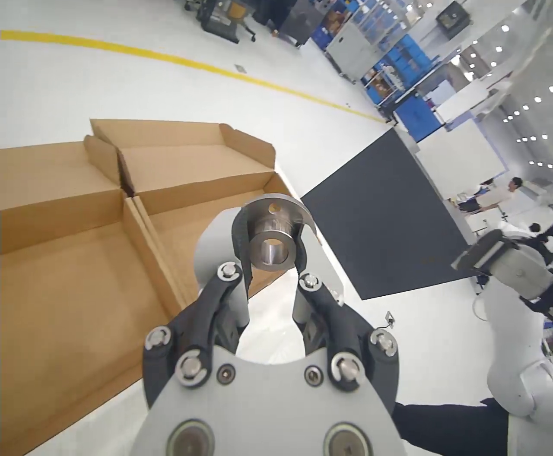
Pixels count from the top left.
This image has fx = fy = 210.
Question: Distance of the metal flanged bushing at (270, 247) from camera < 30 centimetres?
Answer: yes

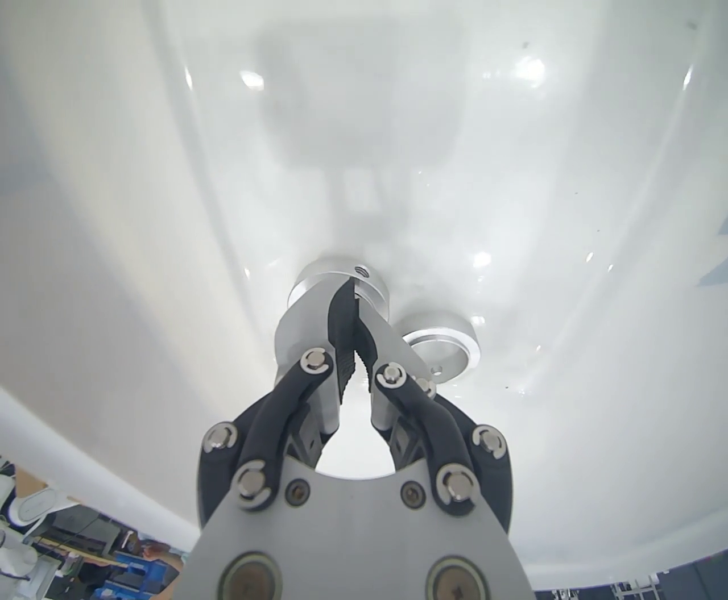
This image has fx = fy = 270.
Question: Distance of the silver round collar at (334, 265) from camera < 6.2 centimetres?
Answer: no

